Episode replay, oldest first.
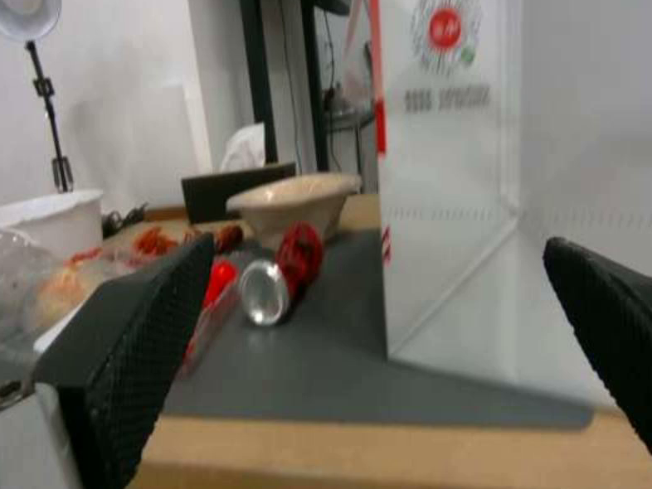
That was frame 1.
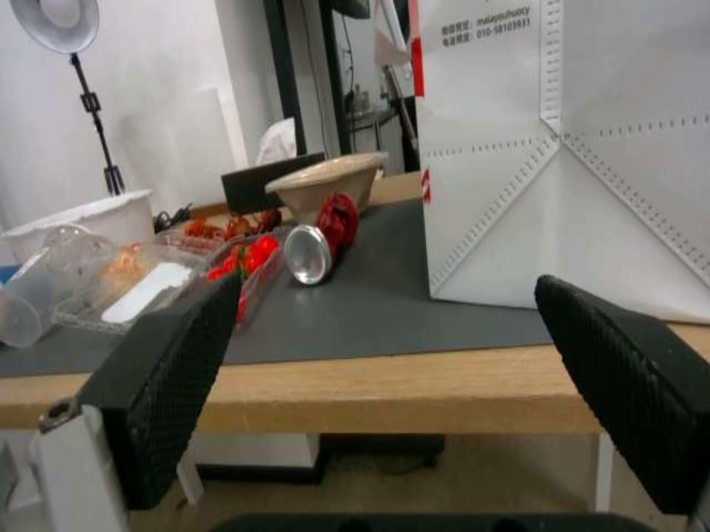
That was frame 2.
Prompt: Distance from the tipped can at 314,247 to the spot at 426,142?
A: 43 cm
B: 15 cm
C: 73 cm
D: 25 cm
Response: B

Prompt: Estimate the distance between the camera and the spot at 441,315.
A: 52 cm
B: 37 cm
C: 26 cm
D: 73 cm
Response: C

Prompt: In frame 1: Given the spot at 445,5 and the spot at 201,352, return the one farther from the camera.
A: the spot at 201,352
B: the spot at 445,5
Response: A

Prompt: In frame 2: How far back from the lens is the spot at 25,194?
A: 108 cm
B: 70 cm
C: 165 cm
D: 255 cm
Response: A

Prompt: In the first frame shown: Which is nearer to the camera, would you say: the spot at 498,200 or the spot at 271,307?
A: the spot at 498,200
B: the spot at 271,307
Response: A

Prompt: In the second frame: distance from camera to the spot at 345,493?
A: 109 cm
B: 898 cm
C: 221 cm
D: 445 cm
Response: A

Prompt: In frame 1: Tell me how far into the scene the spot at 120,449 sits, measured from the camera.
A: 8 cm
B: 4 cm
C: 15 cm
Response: A

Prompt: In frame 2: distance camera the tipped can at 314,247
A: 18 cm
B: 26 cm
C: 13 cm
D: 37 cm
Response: D

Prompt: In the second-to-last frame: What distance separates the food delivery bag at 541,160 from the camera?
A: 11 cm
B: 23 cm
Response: B

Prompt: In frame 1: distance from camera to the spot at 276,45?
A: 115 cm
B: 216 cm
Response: A

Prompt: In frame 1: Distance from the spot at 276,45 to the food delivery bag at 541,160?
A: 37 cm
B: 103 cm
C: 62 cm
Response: B

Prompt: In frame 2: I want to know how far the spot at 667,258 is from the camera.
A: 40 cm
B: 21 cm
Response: B

